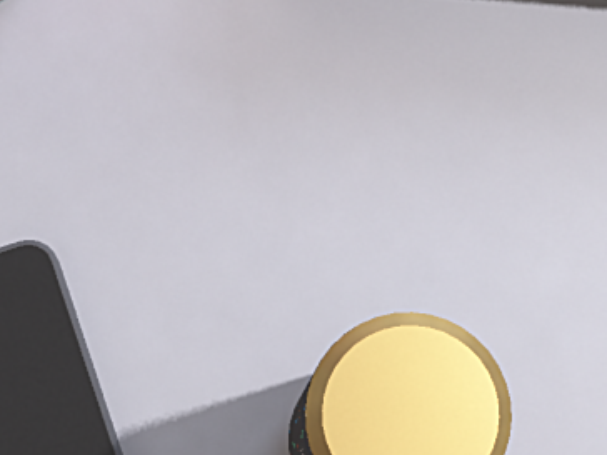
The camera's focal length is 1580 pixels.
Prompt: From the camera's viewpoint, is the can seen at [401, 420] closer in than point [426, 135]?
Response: yes

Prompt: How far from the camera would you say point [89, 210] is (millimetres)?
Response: 538

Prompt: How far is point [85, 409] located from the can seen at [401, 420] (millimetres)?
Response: 155

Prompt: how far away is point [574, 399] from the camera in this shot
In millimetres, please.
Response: 534

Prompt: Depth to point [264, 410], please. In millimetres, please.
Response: 528

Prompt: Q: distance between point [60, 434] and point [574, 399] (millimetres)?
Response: 172

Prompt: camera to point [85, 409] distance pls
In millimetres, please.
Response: 518

